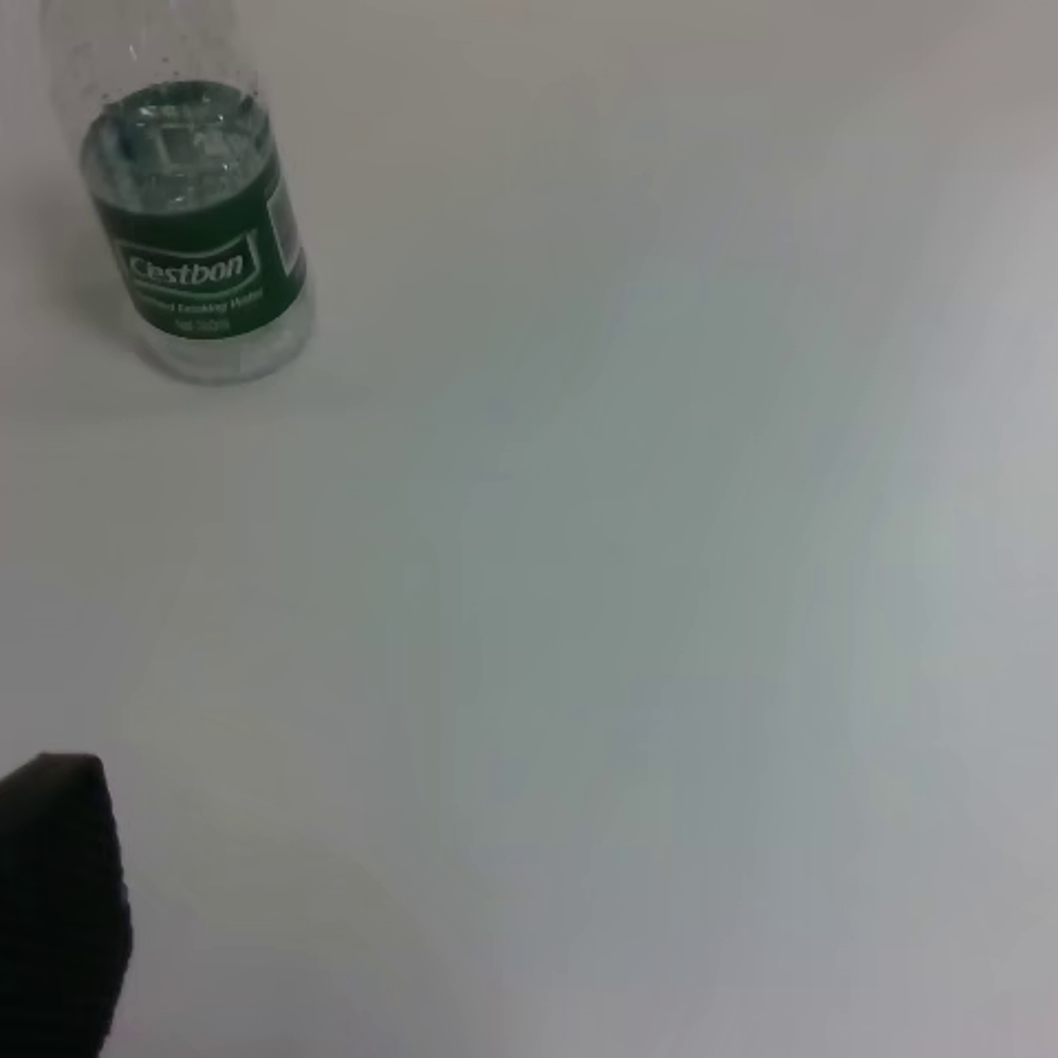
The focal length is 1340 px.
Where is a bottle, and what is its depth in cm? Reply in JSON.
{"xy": [155, 93], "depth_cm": 36.0}
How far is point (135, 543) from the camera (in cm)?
39.6
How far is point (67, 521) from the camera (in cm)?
39.8
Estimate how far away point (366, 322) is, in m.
0.461
